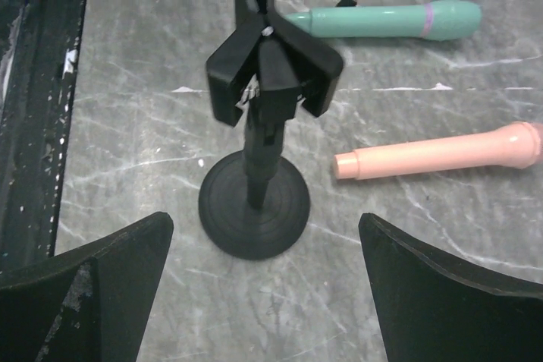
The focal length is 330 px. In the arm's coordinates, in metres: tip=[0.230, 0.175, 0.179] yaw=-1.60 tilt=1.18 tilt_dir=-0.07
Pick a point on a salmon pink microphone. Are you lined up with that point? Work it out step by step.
Salmon pink microphone: pixel (518, 146)
Going straight down, the gripper lands at: (253, 255)
Error right in the image ~ 0.266 m
Error up in the image ~ 0.107 m
Image right, in the arm's axes = (cos(yaw), sin(yaw)) = (cos(-1.60), sin(-1.60)) = (-0.029, -1.000)
Image up, in the arm's axes = (-sin(yaw), cos(yaw)) = (1.000, -0.029)
Move = error right * image right + error up * image up = 0.266 * (-0.029, -1.000) + 0.107 * (1.000, -0.029) = (0.099, -0.269) m
Goal = tip + move = (0.230, 0.175) + (0.099, -0.269) = (0.329, -0.094) m
Length of the move = sqrt(0.099**2 + (-0.269)**2) = 0.287 m
Lined up (within 0.02 m)? 0.287 >= 0.02, so no
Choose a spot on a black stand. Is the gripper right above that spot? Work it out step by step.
Black stand: pixel (254, 193)
Going straight down, the gripper lands at: (253, 255)
Error right in the image ~ -0.001 m
Error up in the image ~ 0.046 m
Image right, in the arm's axes = (cos(yaw), sin(yaw)) = (cos(-1.60), sin(-1.60)) = (-0.029, -1.000)
Image up, in the arm's axes = (-sin(yaw), cos(yaw)) = (1.000, -0.029)
Move = error right * image right + error up * image up = -0.001 * (-0.029, -1.000) + 0.046 * (1.000, -0.029) = (0.046, 0.000) m
Goal = tip + move = (0.230, 0.175) + (0.046, 0.000) = (0.276, 0.175) m
Length of the move = sqrt(0.046**2 + 0.000**2) = 0.046 m
Lined up (within 0.02 m)? 0.046 >= 0.02, so no
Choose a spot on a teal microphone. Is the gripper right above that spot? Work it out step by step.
Teal microphone: pixel (447, 19)
Going straight down, the gripper lands at: (253, 255)
Error right in the image ~ 0.216 m
Error up in the image ~ 0.263 m
Image right, in the arm's axes = (cos(yaw), sin(yaw)) = (cos(-1.60), sin(-1.60)) = (-0.029, -1.000)
Image up, in the arm's axes = (-sin(yaw), cos(yaw)) = (1.000, -0.029)
Move = error right * image right + error up * image up = 0.216 * (-0.029, -1.000) + 0.263 * (1.000, -0.029) = (0.257, -0.224) m
Goal = tip + move = (0.230, 0.175) + (0.257, -0.224) = (0.487, -0.049) m
Length of the move = sqrt(0.257**2 + (-0.224)**2) = 0.341 m
Lined up (within 0.02 m)? 0.341 >= 0.02, so no
